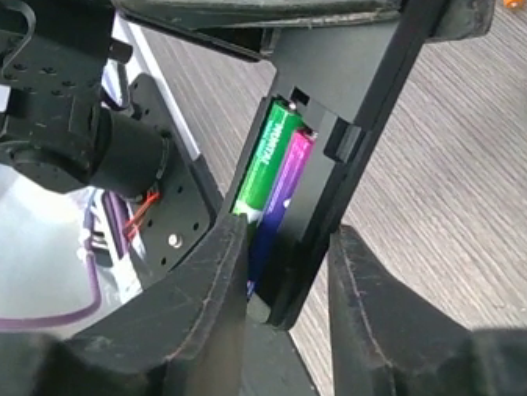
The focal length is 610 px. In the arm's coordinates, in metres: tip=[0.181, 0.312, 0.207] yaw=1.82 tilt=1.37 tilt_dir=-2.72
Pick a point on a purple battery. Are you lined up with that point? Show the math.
Purple battery: at (293, 171)
Going straight down, the gripper lands at: (288, 231)
Gap right in the picture ~ 0.010 m
Gap up in the picture ~ 0.009 m
Picture right, in the arm's axes = (cos(yaw), sin(yaw)) = (cos(1.82), sin(1.82)) = (-0.247, 0.969)
Picture up, in the arm's axes = (-sin(yaw), cos(yaw)) = (-0.969, -0.247)
Move = gap right * picture right + gap up * picture up = 0.010 * (-0.247, 0.969) + 0.009 * (-0.969, -0.247) = (-0.011, 0.007) m
Target = tip + move = (0.181, 0.312) + (-0.011, 0.007) = (0.170, 0.319) m
Distance to move = sqrt((-0.011)**2 + 0.007**2) = 0.013 m
Lined up (within 0.02 m)? 0.013 < 0.02, so yes
